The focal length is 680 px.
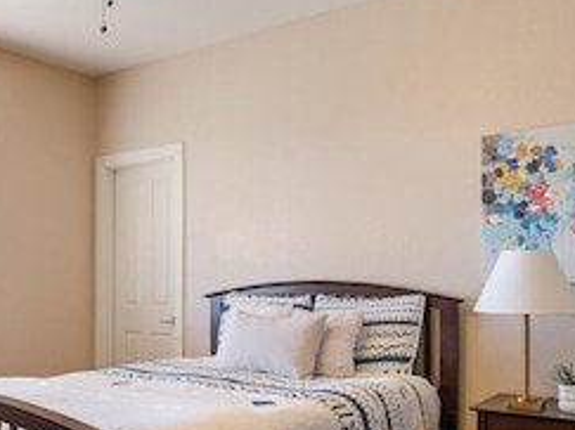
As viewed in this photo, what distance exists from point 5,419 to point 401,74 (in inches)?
101

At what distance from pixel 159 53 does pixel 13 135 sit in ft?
3.53

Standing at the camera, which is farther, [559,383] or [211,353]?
[211,353]

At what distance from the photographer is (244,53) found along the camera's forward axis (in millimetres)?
4175

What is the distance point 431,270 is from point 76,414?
6.42 ft

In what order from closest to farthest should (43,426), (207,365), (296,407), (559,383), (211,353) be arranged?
1. (43,426)
2. (296,407)
3. (559,383)
4. (207,365)
5. (211,353)

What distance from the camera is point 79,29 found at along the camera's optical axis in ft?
13.2

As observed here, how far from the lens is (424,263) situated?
11.1 feet

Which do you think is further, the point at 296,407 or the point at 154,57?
the point at 154,57

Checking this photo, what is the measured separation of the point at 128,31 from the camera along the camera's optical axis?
13.4ft

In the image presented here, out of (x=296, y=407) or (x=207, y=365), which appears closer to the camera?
(x=296, y=407)

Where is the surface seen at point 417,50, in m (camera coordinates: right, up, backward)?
(0.64, 0.80, -3.55)

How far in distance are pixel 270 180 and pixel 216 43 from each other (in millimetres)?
967

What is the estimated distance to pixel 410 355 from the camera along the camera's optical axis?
3154mm

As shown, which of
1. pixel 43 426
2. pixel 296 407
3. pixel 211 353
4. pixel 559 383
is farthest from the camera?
pixel 211 353

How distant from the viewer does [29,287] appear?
4323mm

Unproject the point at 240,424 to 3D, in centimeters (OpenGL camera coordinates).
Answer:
(-15, -63, -197)

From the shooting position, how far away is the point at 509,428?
268 centimetres

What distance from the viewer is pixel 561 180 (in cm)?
304

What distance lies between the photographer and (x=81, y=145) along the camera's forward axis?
4.76 m

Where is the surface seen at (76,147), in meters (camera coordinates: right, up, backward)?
(-1.48, 0.45, -4.72)

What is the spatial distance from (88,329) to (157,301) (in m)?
0.62

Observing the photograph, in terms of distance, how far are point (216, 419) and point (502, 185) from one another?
6.11 ft
